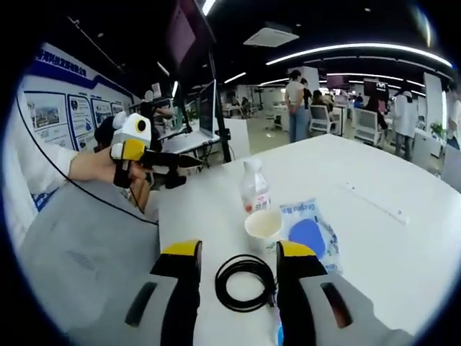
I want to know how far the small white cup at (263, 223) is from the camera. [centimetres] 27.8 centimetres
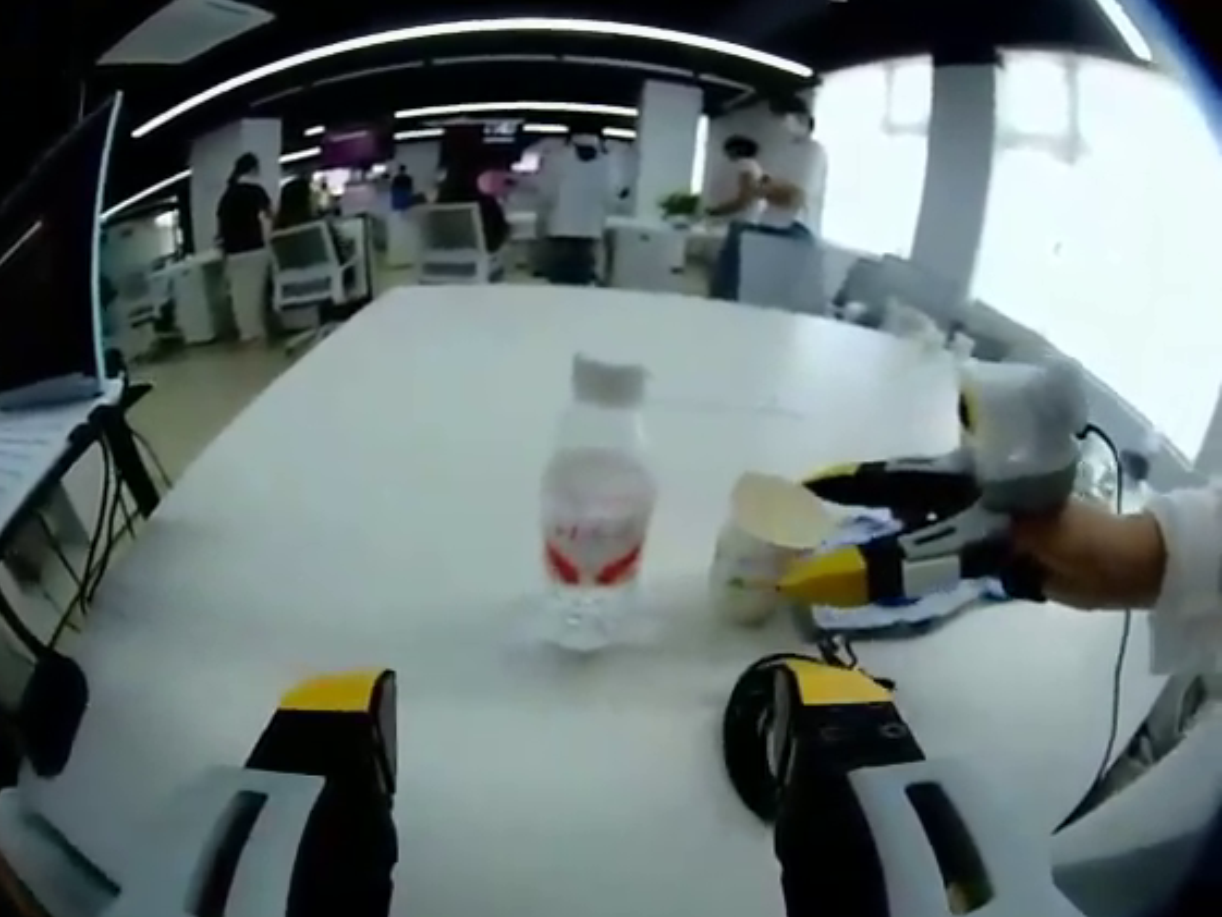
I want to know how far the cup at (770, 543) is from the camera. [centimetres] 24.4 centimetres
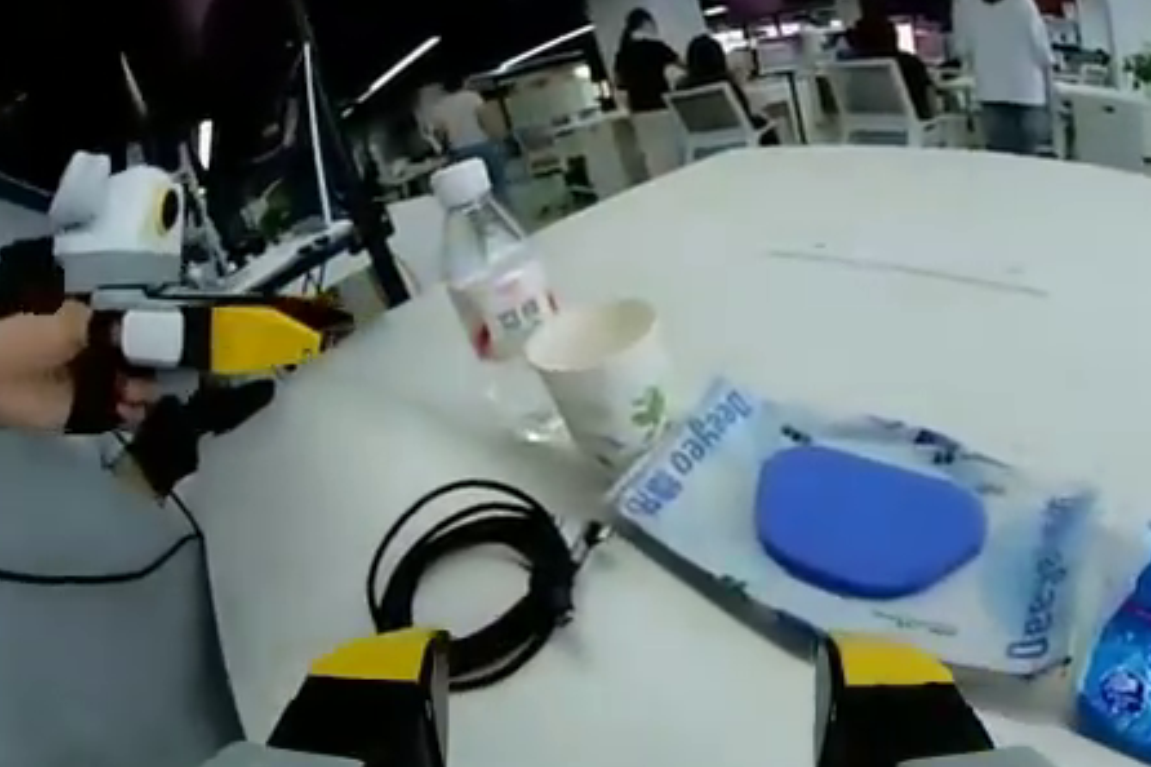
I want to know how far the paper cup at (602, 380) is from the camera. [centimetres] 24.9 centimetres
